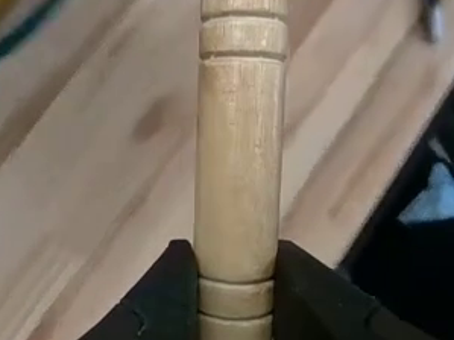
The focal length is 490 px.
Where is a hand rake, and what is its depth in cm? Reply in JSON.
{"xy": [242, 135], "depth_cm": 9.2}
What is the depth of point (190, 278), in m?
0.084
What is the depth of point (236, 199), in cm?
9.3
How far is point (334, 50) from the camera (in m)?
0.433
